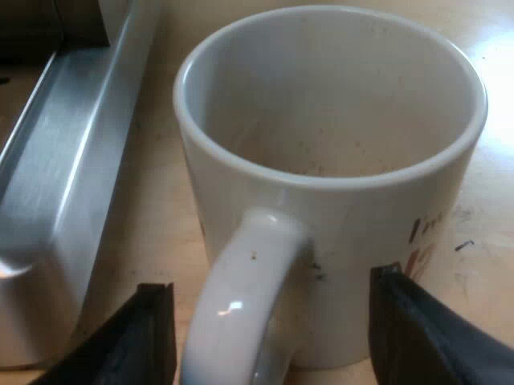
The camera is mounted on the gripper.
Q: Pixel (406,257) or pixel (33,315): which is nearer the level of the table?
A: pixel (33,315)
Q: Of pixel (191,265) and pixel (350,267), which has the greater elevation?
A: pixel (350,267)
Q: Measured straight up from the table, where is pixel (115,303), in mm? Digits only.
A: 0
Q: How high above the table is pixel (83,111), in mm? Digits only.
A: 53
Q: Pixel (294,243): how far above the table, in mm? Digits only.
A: 80
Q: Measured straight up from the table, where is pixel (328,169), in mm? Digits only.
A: 35
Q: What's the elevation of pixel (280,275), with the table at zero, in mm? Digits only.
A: 80
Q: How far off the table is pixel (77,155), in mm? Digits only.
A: 51
